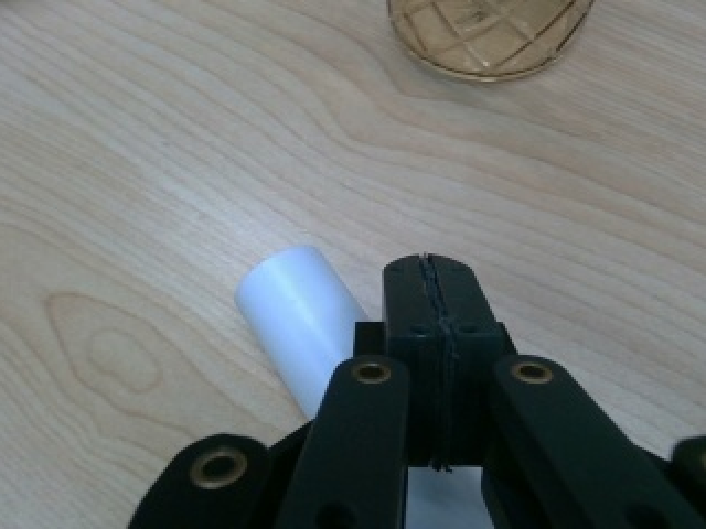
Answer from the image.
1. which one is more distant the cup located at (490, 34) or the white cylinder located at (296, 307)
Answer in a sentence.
The cup, it's more distant.
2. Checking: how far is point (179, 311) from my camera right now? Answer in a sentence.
That's 13.9 centimeters.
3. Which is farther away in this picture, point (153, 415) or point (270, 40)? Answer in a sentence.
I think point (270, 40).
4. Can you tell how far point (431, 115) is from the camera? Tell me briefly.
Roughly 15.7 centimeters.
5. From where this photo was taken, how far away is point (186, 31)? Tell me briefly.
Somewhere near 18.4 centimeters.
